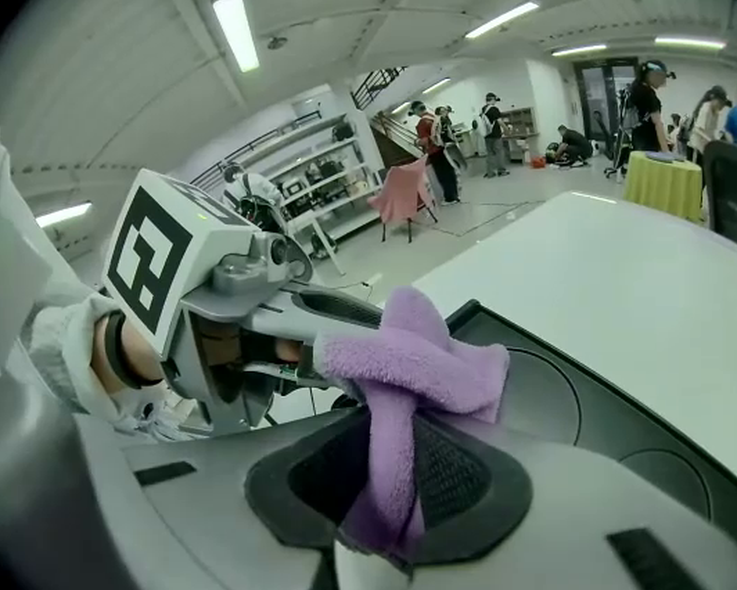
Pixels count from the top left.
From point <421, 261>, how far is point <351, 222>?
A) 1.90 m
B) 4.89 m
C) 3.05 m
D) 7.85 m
A
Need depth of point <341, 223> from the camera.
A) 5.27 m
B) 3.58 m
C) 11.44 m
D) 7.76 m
B
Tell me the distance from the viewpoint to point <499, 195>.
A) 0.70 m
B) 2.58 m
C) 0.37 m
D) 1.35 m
B
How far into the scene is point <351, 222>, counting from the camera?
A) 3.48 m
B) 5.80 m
A
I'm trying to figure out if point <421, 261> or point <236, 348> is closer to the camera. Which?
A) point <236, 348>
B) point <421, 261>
A
